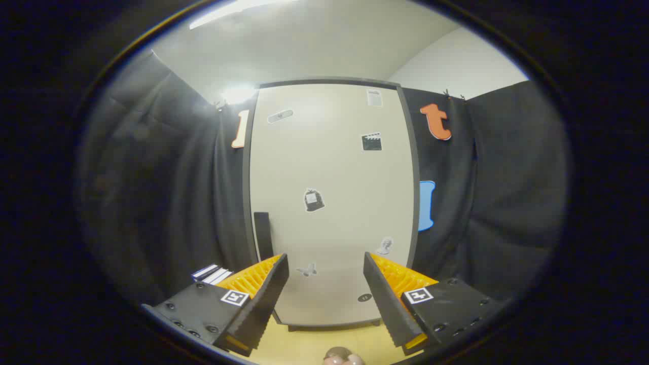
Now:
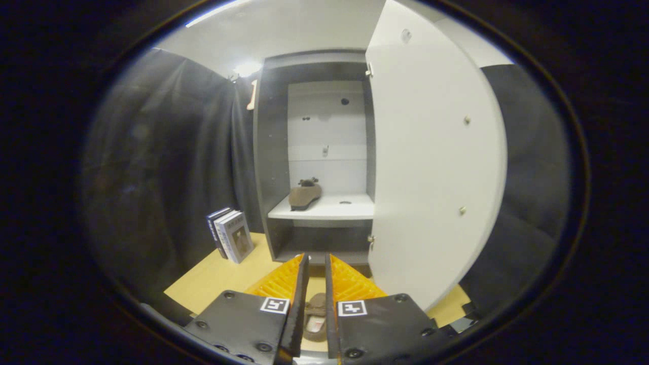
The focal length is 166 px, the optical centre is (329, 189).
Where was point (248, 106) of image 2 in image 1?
[233, 143]
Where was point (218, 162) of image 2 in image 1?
[198, 206]
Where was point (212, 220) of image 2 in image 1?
[199, 281]
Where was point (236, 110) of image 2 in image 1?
[218, 145]
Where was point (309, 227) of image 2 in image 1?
hidden
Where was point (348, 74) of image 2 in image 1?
hidden
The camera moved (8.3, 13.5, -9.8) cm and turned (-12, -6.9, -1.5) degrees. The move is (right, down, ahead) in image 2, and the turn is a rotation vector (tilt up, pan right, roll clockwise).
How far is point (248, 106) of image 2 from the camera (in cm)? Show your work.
Match in image 1: (233, 143)
Lens distortion: too large to triangulate
Depth by eye ≈ 93.3 cm
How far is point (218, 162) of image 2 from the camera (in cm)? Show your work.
Match in image 1: (198, 206)
Lens distortion: too large to triangulate
Depth by eye ≈ 90.0 cm
